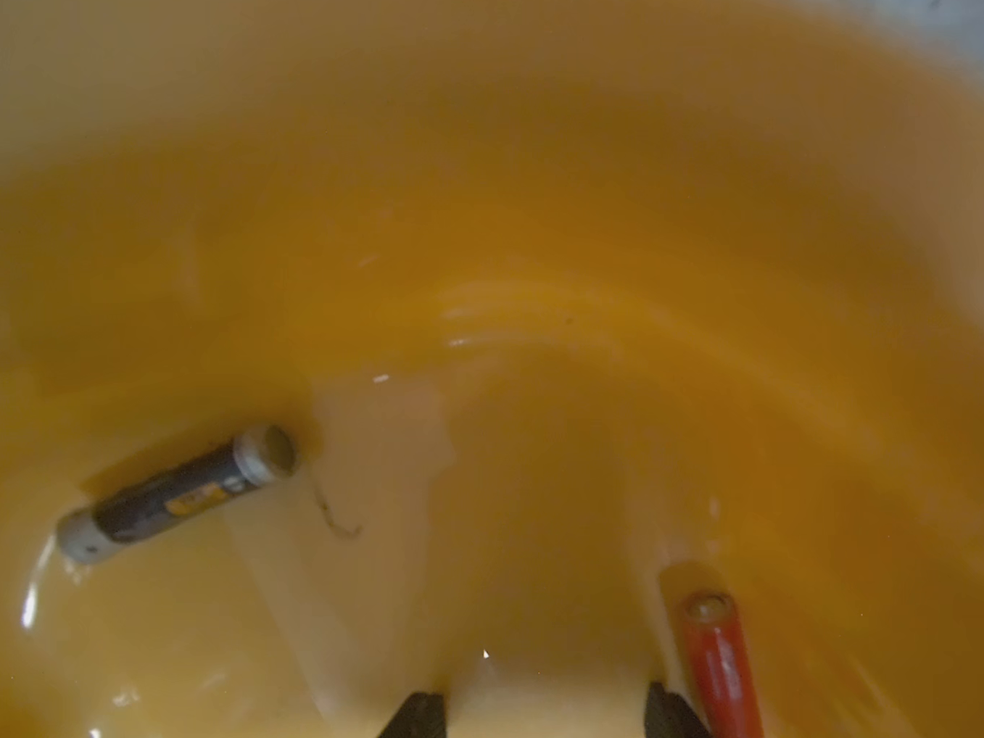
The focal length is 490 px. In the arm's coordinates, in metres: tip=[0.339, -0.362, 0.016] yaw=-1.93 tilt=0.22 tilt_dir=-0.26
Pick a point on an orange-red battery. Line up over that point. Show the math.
Orange-red battery: at (714, 641)
Spot straight below the gripper: (551, 704)
Offset right in the image ≈ 0.028 m
Offset up in the image ≈ 0.019 m
Image right, in the arm's axes = (cos(yaw), sin(yaw)) = (cos(-1.93), sin(-1.93)) = (-0.352, -0.936)
Image up, in the arm's axes = (-sin(yaw), cos(yaw)) = (0.936, -0.352)
Move = offset right × image right + offset up × image up = 0.028 × (-0.352, -0.936) + 0.019 × (0.936, -0.352) = (0.008, -0.033) m
Goal = tip + move = (0.339, -0.362) + (0.008, -0.033) = (0.347, -0.395) m
Length of the move = √(0.008² + (-0.033)²) = 0.034 m
Lined up already (within 0.02 m)? 0.034 ≥ 0.02, so no
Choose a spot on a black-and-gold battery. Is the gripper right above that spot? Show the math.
Black-and-gold battery: at (255, 459)
Spot straight below the gripper: (551, 704)
Offset right in the image ≈ -0.044 m
Offset up in the image ≈ 0.051 m
Image right, in the arm's axes = (cos(yaw), sin(yaw)) = (cos(-1.93), sin(-1.93)) = (-0.352, -0.936)
Image up, in the arm's axes = (-sin(yaw), cos(yaw)) = (0.936, -0.352)
Move = offset right × image right + offset up × image up = -0.044 × (-0.352, -0.936) + 0.051 × (0.936, -0.352) = (0.063, 0.023) m
Goal = tip + move = (0.339, -0.362) + (0.063, 0.023) = (0.402, -0.339) m
Length of the move = √(0.063² + 0.023²) = 0.067 m
Lined up (within 0.02 m)? 0.067 ≥ 0.02, so no
